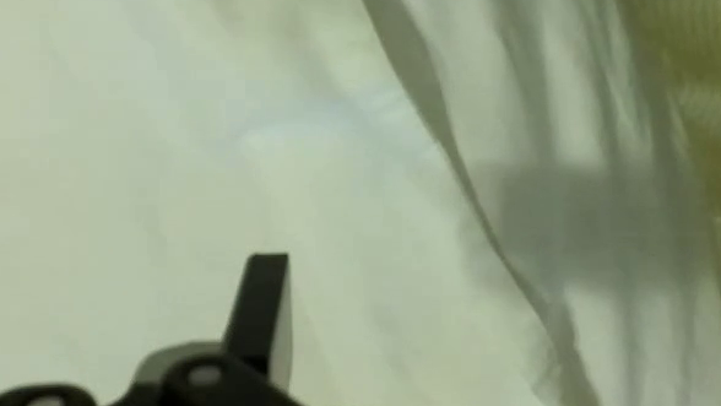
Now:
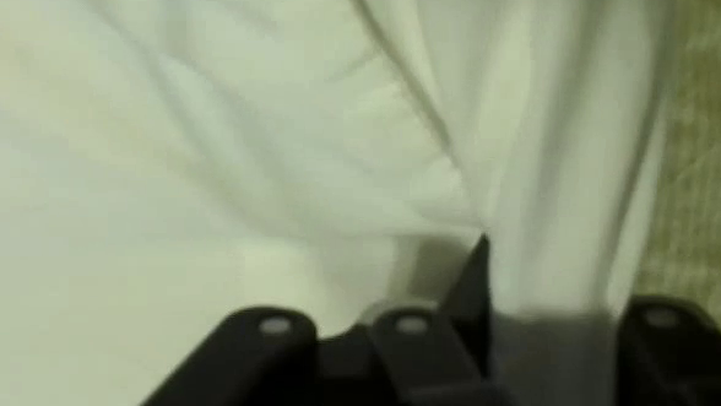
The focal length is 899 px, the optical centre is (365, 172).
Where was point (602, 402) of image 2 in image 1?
on the gripper
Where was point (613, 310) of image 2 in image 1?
on the gripper
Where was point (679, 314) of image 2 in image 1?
on the gripper
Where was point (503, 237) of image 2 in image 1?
moved
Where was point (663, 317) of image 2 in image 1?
on the gripper
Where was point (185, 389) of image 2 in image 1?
on the gripper
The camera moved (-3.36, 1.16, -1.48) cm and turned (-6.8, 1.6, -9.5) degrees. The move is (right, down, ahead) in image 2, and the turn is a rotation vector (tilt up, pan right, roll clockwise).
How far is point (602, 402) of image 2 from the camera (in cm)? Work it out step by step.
In image 1: it moves with the camera, so can't triangulate
Depth by eye ≈ 13.5 cm
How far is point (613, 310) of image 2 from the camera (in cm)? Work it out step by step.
In image 1: it moves with the camera, so can't triangulate
Depth by eye ≈ 13.4 cm
